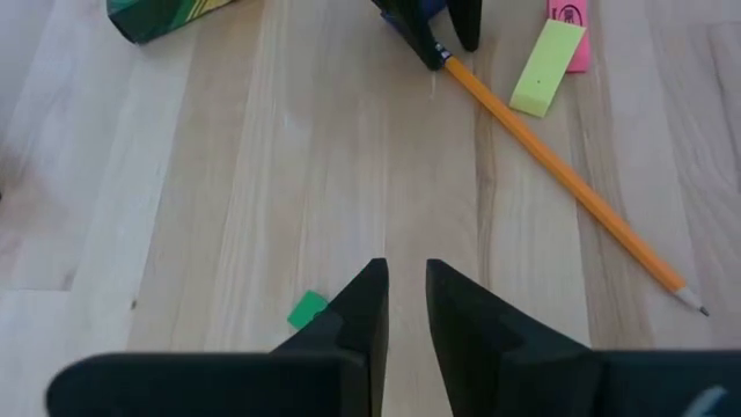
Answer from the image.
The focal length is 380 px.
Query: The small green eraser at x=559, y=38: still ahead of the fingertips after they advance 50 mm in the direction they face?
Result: yep
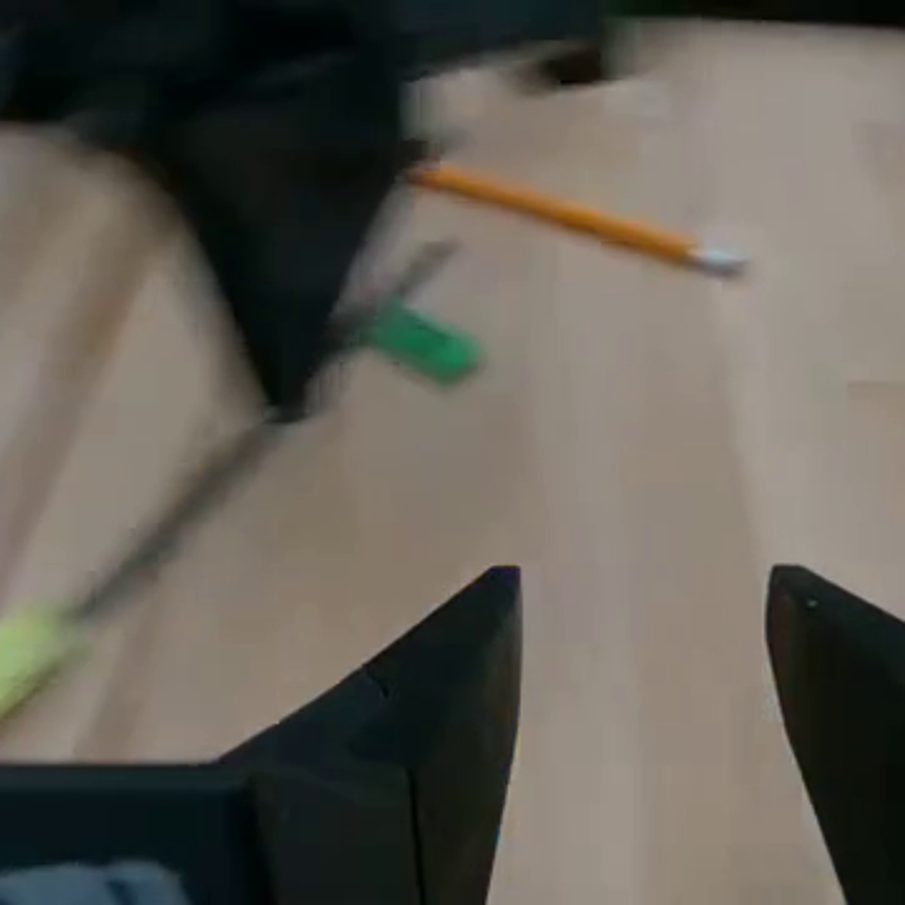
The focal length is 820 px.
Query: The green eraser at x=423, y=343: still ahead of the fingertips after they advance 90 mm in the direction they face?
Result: yep
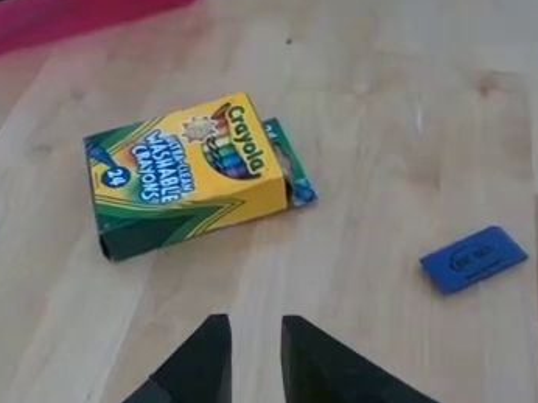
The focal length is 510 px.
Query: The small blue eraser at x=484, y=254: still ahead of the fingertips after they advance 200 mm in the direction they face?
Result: nope
